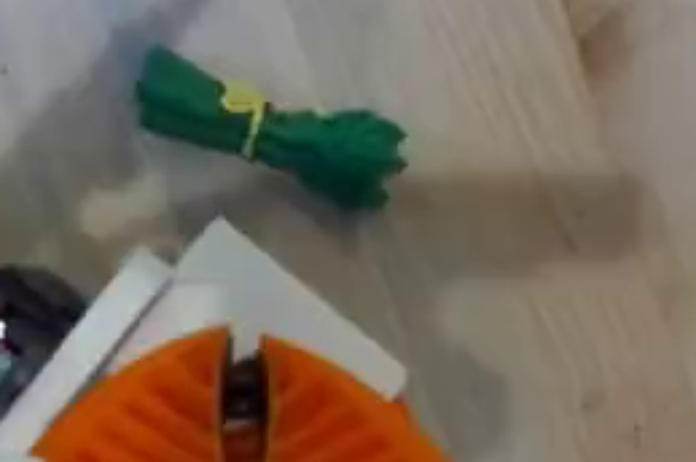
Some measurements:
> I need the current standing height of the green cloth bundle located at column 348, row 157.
2.1 centimeters
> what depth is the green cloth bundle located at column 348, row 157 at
35.1 centimeters
